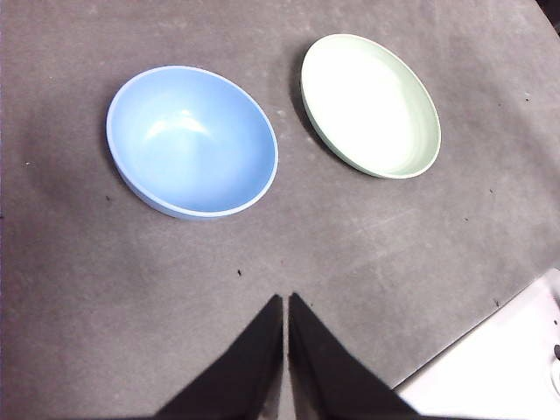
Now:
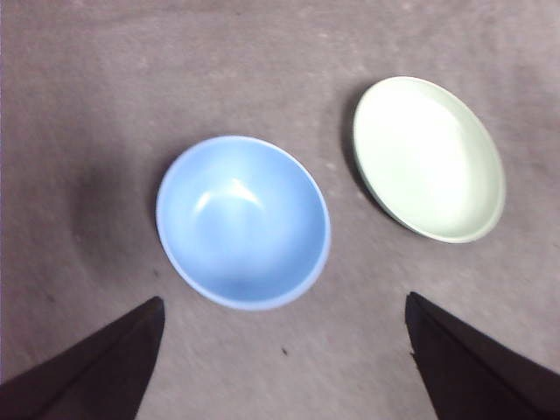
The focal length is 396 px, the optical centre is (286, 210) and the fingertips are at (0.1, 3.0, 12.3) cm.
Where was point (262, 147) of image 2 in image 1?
[211, 77]
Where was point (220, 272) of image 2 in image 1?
[172, 194]
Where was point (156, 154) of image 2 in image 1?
[107, 91]
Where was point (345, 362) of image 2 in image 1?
[298, 283]
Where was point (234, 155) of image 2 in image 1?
[183, 84]
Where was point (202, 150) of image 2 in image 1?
[151, 76]
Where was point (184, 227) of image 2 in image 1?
[135, 148]
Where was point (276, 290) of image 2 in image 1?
[229, 205]
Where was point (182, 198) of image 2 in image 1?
[132, 122]
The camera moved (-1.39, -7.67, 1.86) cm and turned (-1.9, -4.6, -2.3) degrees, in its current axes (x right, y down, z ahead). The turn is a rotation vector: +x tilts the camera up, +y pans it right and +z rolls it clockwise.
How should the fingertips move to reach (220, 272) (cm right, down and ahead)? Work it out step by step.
Same point in image 1: (172, 194)
Lens distortion: small
With the camera's turn undone = (172, 194) rotated by (1.9, 4.6, 2.3) degrees = (206, 177)
Shift in y = 177 - 272 = -95 px
Pixels from centre = 177 - 210 = -33 px
Depth = (focal length · move down - pixels from centre · move ahead) / shift = (396 · (-7.67) - (-33) · 1.86) / (-95) = (-3037.32 - (-61.38)) / (-95) = -2975.94 / (-95) = 31.3 cm
Right of the camera = (x - centre x) · depth / focal length = (220 - 286) · 31.3 / 396 = -5.2 cm
Down from the camera = (y - centre y) · depth / focal length = (272 - 210) · 31.3 / 396 = 4.9 cm
From the fingertips = (right, down, depth) - fingertips = (-5.2, 4.9, 31.3) - (0.1, 3.0, 12.3) = (-5.3, 1.9, 19.0) cm
Would the fingertips close on that exact spot? no
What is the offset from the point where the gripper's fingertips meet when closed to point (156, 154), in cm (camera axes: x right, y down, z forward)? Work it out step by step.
Same point in image 1: (107, 91)
Lens distortion: small
With the camera's turn undone = (107, 91) rotated by (1.9, 4.6, 2.3) degrees = (147, 74)
Shift in y = 74 - 154 = -80 px
Pixels from centre = 74 - 210 = -136 px
Depth = (focal length · move down - pixels from centre · move ahead) / shift = (396 · (-7.67) - (-136) · 1.86) / (-80) = (-3037.32 - (-252.96)) / (-80) = -2784.36 / (-80) = 34.8 cm
Right of the camera = (x - centre x) · depth / focal length = (156 - 286) · 34.8 / 396 = -11.4 cm
Down from the camera = (y - centre y) · depth / focal length = (154 - 210) · 34.8 / 396 = -4.9 cm
From the fingertips = (right, down, depth) - fingertips = (-11.4, -4.9, 34.8) - (0.1, 3.0, 12.3) = (-11.5, -7.9, 22.5) cm
Would the fingertips close on that exact spot? no
